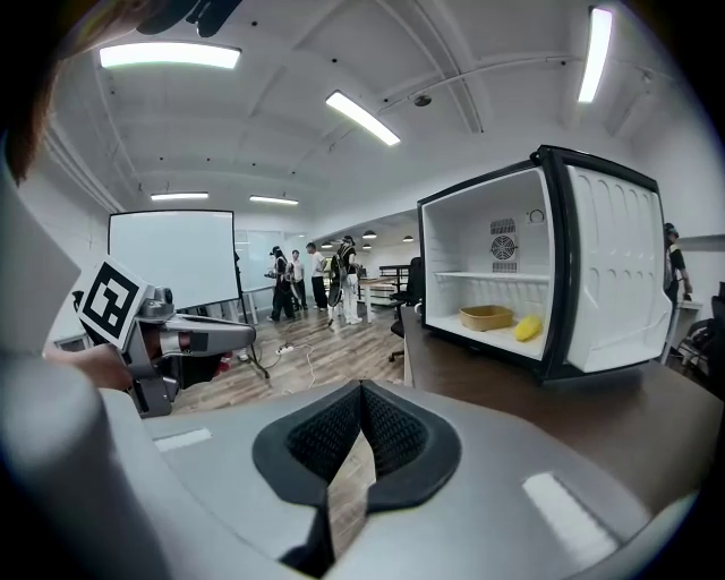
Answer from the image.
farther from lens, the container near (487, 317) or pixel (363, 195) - Pixel (363, 195).
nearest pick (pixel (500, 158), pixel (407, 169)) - Pixel (500, 158).
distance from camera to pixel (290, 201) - 371 cm.
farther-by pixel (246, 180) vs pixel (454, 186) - 295 cm.
